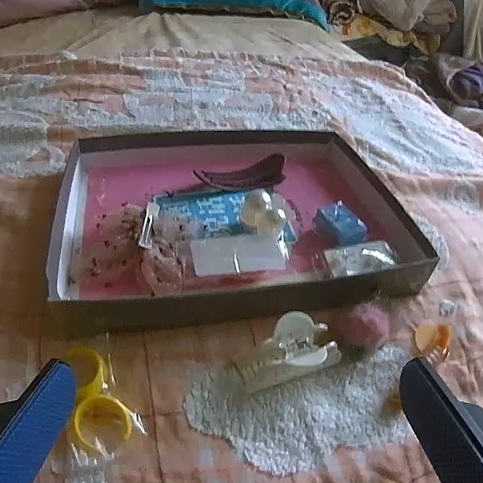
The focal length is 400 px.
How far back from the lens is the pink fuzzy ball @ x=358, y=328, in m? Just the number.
0.270
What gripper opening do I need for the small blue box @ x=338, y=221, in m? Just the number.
0.045
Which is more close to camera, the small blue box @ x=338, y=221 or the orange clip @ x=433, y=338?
orange clip
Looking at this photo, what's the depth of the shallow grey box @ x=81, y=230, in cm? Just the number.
33.9
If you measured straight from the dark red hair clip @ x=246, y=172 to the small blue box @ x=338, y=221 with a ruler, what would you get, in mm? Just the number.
121
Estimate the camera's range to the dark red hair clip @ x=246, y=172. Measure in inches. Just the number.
16.3
